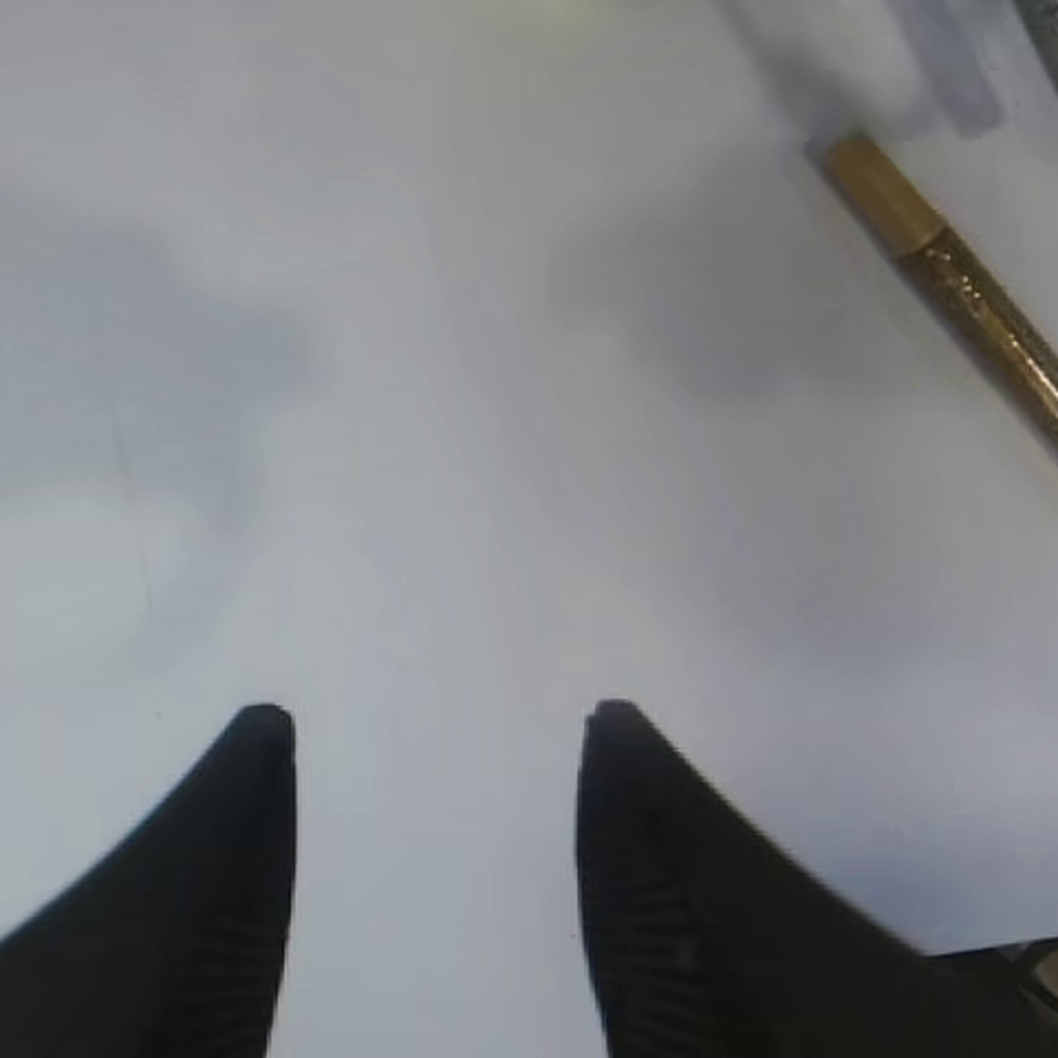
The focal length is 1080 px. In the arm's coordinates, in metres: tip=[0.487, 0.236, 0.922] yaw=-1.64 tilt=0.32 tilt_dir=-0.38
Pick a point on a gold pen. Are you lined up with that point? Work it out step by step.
Gold pen: pixel (913, 232)
Going straight down, the gripper lands at: (370, 583)
Gap right in the image: about 0.126 m
Gap up in the image: about 0.084 m
Image right, in the arm's axes = (cos(yaw), sin(yaw)) = (cos(-1.64), sin(-1.64)) = (-0.069, -0.998)
Image up, in the arm's axes = (-sin(yaw), cos(yaw)) = (0.998, -0.069)
Move = gap right * image right + gap up * image up = 0.126 * (-0.069, -0.998) + 0.084 * (0.998, -0.069) = (0.075, -0.132) m
Goal = tip + move = (0.487, 0.236) + (0.075, -0.132) = (0.562, 0.104) m
Length of the move = sqrt(0.075^2 + (-0.132)^2) = 0.152 m
Lined up (within 0.02 m)? 0.152 >= 0.02, so no
